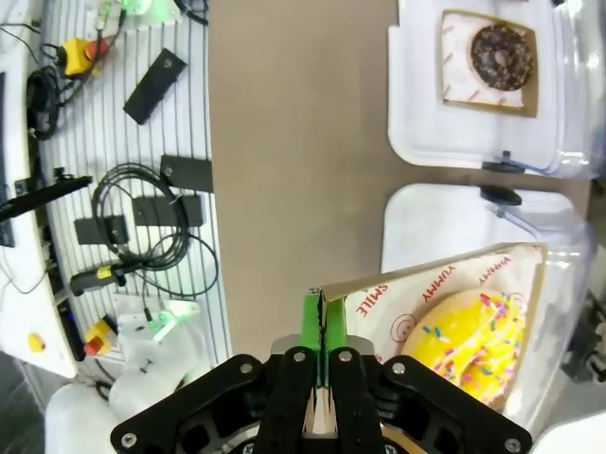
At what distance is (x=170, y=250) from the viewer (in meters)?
0.682

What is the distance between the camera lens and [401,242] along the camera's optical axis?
47.5 cm

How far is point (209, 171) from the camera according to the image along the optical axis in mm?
616

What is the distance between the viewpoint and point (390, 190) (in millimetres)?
461

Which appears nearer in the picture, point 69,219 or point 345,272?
point 345,272

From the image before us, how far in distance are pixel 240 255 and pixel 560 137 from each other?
516mm

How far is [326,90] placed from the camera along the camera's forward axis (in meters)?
0.430

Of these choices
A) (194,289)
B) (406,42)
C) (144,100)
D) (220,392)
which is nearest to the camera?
(220,392)

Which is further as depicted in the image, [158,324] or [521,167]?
[158,324]

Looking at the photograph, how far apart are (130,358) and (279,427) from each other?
0.679 meters

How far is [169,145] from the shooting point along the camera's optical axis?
618mm

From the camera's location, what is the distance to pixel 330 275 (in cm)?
50.7

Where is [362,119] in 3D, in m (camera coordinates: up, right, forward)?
(0.152, 0.072, 0.437)

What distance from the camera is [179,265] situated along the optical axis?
2.296 feet

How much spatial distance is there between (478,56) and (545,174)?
19.7 centimetres

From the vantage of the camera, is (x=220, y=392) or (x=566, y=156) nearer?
(x=220, y=392)

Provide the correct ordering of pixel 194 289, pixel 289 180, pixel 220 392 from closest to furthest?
pixel 220 392, pixel 289 180, pixel 194 289

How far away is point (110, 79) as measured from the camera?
0.584 metres

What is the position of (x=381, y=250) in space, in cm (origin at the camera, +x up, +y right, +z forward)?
(-2.4, 10.6, 48.8)

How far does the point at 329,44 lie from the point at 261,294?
0.380 metres

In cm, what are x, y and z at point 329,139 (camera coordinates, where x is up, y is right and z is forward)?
(12.7, 2.8, 44.9)

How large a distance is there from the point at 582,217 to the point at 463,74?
0.308 m

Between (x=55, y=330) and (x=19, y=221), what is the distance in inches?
12.10
